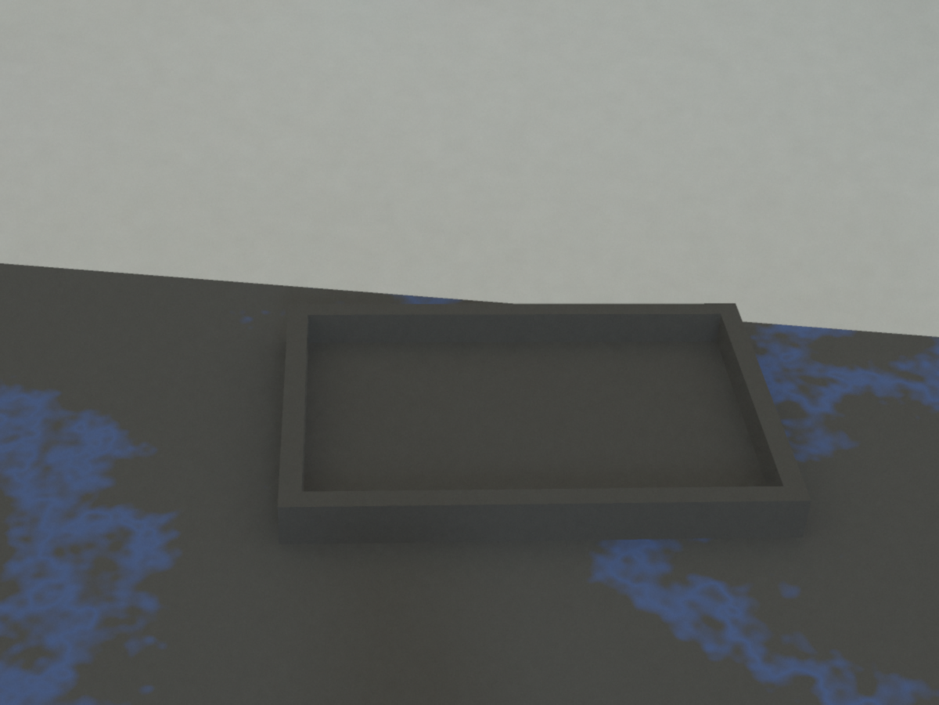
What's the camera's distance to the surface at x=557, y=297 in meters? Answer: 2.36 metres.
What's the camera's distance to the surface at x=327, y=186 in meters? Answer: 2.61 metres.
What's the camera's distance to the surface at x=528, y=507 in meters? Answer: 0.49 metres.
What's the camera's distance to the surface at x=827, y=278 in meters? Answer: 2.44 metres.
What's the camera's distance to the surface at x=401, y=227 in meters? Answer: 2.51 metres.
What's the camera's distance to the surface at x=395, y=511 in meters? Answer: 0.49 metres.
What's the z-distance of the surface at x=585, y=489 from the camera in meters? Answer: 0.50 metres.
